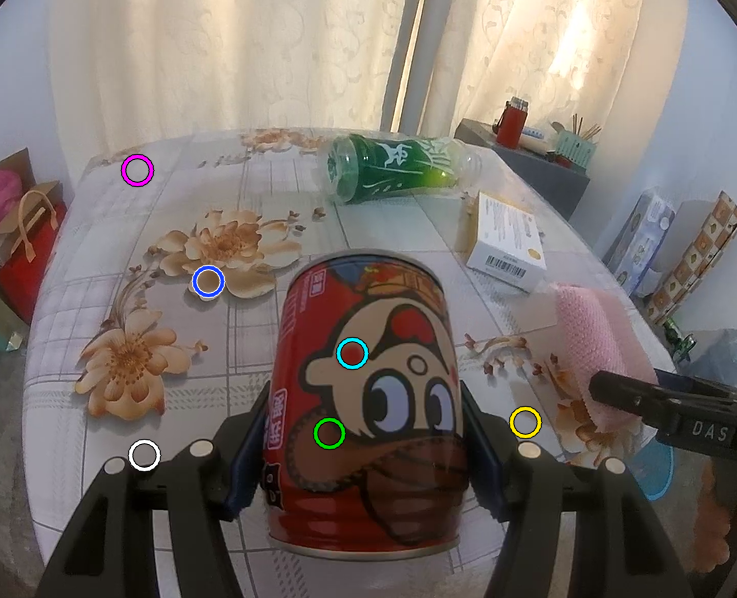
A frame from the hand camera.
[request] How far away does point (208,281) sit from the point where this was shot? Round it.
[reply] Around 20 centimetres
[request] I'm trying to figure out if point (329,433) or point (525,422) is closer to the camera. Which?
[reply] Point (329,433)
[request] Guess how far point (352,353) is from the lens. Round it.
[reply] Around 8 centimetres
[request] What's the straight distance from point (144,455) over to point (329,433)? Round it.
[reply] Around 12 centimetres
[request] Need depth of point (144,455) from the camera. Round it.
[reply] Around 11 centimetres
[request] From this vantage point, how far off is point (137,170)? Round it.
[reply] Around 31 centimetres
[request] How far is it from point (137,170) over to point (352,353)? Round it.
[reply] Around 42 centimetres
